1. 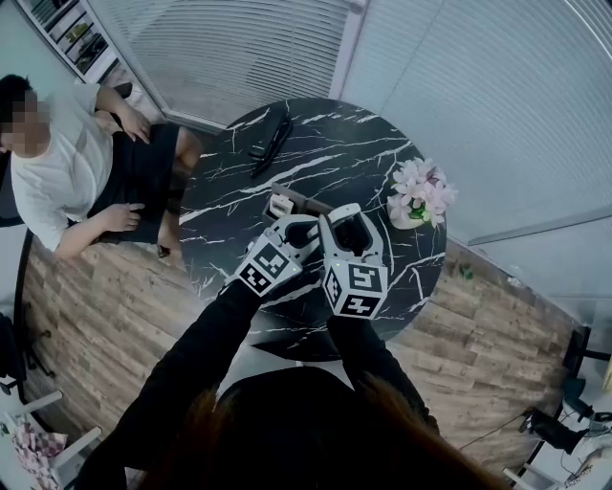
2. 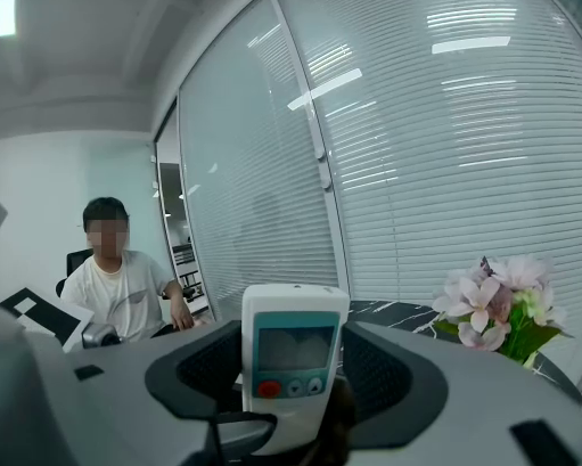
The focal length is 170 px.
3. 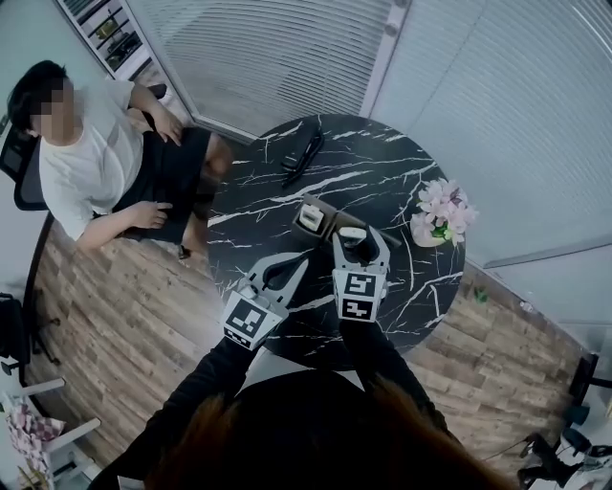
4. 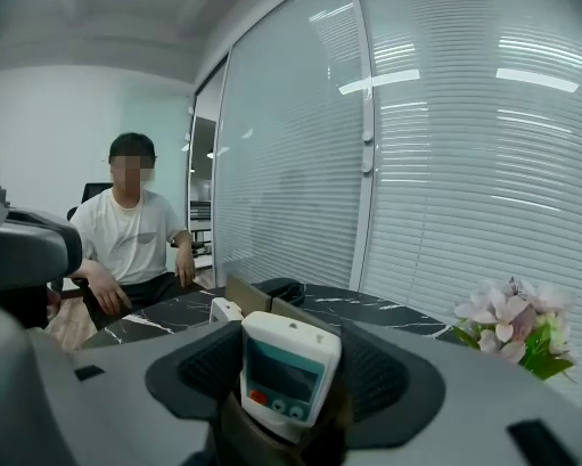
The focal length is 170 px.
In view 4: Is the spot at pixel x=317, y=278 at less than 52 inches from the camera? Yes.
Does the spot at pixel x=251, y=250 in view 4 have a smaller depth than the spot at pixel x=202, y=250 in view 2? Yes.
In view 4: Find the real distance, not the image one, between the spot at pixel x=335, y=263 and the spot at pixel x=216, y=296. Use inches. 16.0 inches.
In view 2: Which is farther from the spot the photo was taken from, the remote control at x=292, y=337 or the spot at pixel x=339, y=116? The spot at pixel x=339, y=116.
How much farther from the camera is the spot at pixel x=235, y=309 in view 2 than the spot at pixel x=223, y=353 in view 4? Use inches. 38.2 inches.
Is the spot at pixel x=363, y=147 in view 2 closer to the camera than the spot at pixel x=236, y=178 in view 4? Yes.
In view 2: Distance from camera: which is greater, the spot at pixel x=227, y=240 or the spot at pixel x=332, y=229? The spot at pixel x=227, y=240.
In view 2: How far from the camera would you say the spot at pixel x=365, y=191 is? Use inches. 19.1 inches.
